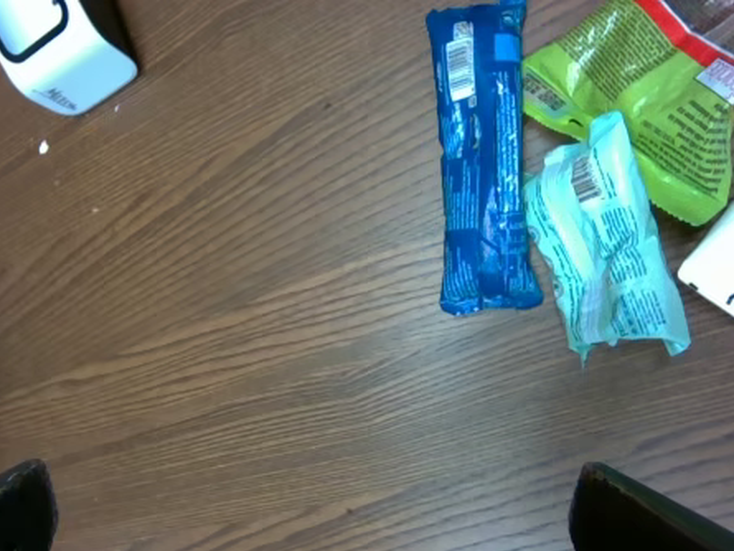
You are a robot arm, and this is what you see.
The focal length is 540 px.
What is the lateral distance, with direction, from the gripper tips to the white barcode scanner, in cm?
Left: 19.3 cm.
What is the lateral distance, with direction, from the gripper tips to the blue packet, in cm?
Right: 9.7 cm.
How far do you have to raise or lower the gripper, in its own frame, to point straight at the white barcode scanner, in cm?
Up: 8.0 cm.
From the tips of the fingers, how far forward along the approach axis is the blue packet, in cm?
28.6 cm.
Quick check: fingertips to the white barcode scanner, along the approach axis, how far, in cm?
36.8 cm.
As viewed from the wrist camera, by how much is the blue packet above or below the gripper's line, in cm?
Up: 8.1 cm.
